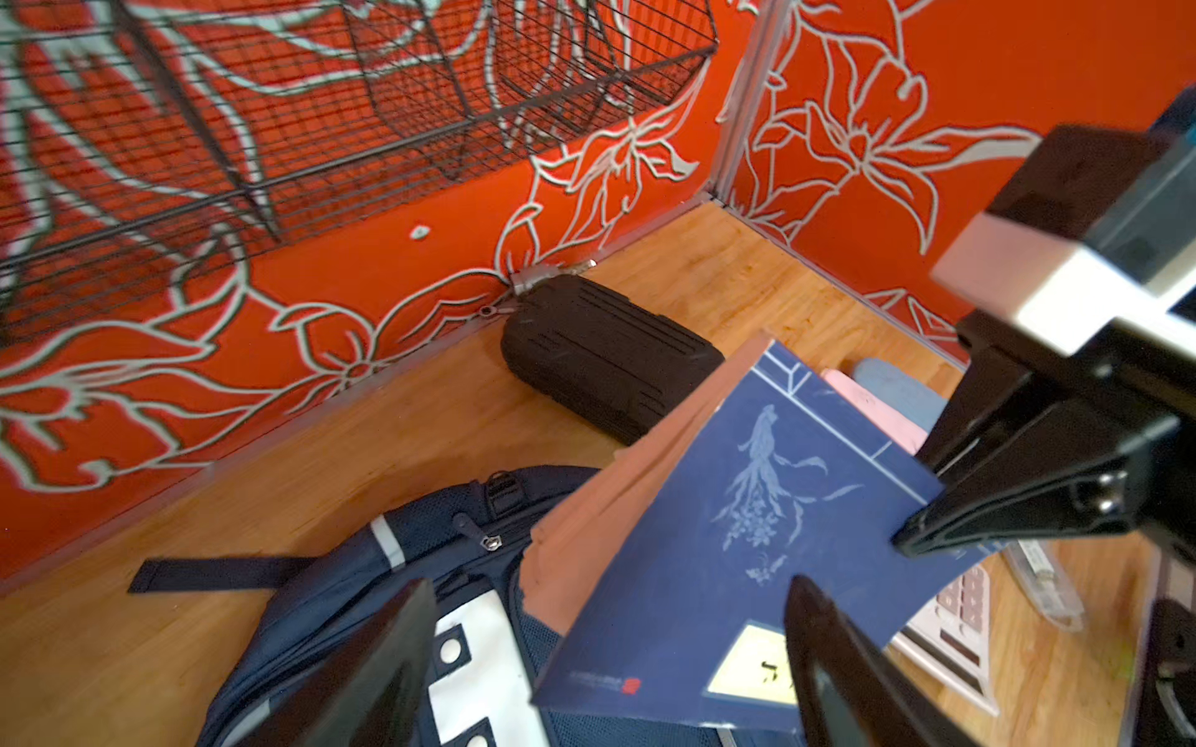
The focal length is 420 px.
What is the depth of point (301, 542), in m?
0.391
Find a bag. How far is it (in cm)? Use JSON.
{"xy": [455, 538], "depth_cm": 35.7}
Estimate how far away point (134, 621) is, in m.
0.346
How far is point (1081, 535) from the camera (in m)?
0.162
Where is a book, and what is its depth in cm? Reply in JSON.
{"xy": [766, 486], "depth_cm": 13.9}
